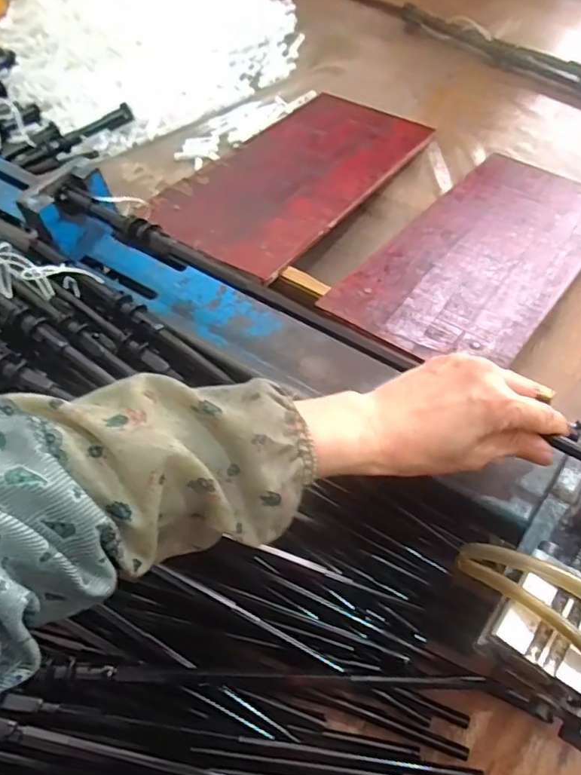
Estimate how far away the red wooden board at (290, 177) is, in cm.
61.4
